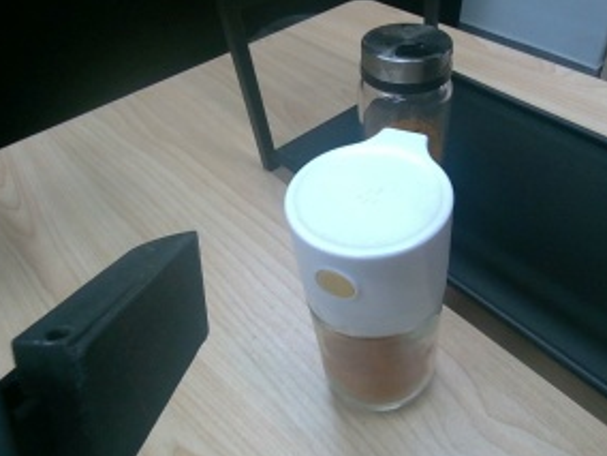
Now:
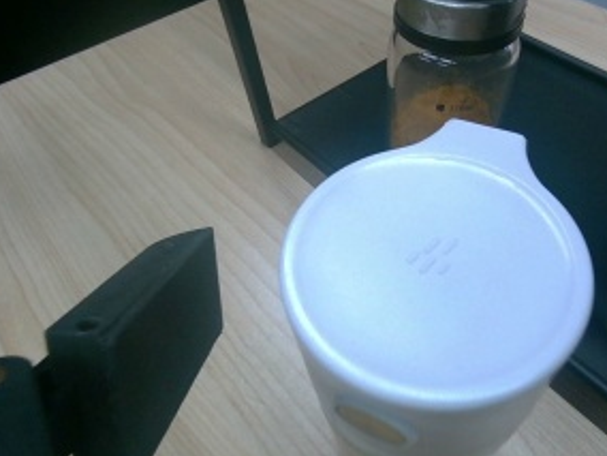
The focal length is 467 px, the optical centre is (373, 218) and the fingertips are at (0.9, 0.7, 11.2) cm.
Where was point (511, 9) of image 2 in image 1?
[440, 62]
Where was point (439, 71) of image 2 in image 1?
[393, 103]
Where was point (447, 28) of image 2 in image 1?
[396, 76]
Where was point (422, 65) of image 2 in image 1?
[384, 103]
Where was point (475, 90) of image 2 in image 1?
[425, 121]
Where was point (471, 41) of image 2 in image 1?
[414, 84]
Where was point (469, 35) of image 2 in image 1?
[411, 80]
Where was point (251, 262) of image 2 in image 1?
[257, 255]
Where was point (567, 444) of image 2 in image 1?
[495, 371]
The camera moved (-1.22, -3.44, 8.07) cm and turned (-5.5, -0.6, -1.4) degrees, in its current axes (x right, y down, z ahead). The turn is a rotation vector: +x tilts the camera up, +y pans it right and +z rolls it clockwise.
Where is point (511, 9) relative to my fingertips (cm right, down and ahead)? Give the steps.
Same point in image 1: (440, 62)
Lens distortion: small
With the camera's turn undone = (440, 62) rotated by (5.5, 0.6, 1.4) degrees = (452, 12)
Parallax in x = 452 - 511 = -59 px
Pixels from centre = 452 - 373 = 79 px
Depth = (focal length × move right - pixels from centre × move ahead) / parallax = (467 × (-1.22) - 79 × 8.07) / (-59) = (-569.74 - 637.53) / (-59) = -1207.27 / (-59) = 20.5 cm
Right of the camera = (x - centre x) × depth / focal length = (511 - 373) × 20.5 / 467 = 6.1 cm
Down from the camera = (y - centre y) × depth / focal length = (9 - 218) × 20.5 / 467 = -9.2 cm
From the fingertips = (right, down, depth) - fingertips = (6.1, -9.2, 20.5) - (0.9, 0.7, 11.2) = (5.2, -9.9, 9.3) cm
Between the fingers? no
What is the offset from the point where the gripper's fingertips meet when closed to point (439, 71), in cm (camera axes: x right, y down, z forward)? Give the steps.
Same point in image 1: (393, 103)
Lens distortion: small
With the camera's turn undone = (393, 103) rotated by (5.5, 0.6, 1.4) degrees = (402, 55)
Parallax in x = 402 - 439 = -37 px
Pixels from centre = 402 - 373 = 29 px
Depth = (focal length × move right - pixels from centre × move ahead) / parallax = (467 × (-1.22) - 29 × 8.07) / (-37) = (-569.74 - 234.03) / (-37) = -803.77 / (-37) = 21.7 cm
Right of the camera = (x - centre x) × depth / focal length = (439 - 373) × 21.7 / 467 = 3.1 cm
Down from the camera = (y - centre y) × depth / focal length = (71 - 218) × 21.7 / 467 = -6.8 cm
From the fingertips = (right, down, depth) - fingertips = (3.1, -6.8, 21.7) - (0.9, 0.7, 11.2) = (2.2, -7.5, 10.5) cm
Between the fingers? no
